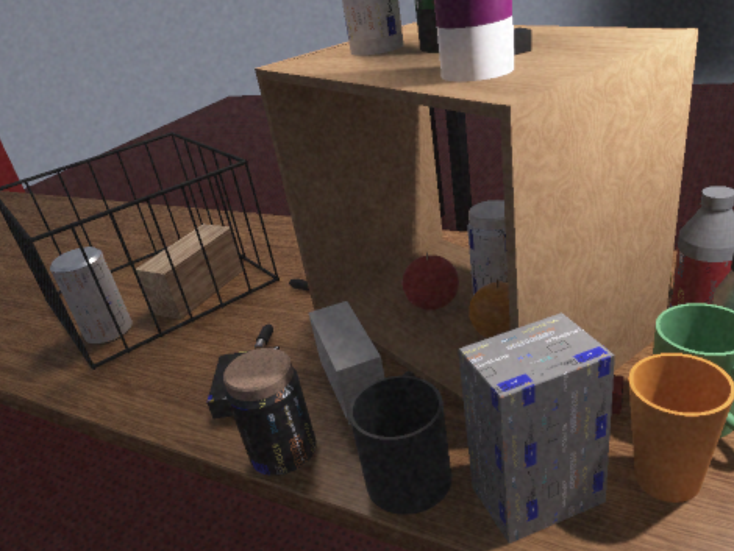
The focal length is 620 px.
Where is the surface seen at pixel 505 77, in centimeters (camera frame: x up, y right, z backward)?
(15.6, 10.9, -49.5)

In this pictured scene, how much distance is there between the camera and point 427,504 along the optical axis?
527 millimetres

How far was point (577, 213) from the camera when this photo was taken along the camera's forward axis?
0.511 m

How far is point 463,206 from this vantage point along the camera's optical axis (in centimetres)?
259.4

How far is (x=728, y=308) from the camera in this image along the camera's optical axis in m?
0.558

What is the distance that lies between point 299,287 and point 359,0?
1.321 feet

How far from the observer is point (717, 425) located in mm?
446

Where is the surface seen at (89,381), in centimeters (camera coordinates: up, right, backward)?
(-13.5, -35.1, -78.7)

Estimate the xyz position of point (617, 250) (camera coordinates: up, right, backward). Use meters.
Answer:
(0.023, 0.231, -0.569)

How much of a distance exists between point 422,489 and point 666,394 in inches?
8.64

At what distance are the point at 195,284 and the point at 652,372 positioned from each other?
2.069 ft

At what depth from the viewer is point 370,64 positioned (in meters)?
0.620

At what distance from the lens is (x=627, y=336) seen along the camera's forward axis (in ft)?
2.085

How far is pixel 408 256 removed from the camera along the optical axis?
919mm

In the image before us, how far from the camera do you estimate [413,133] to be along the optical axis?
0.852m
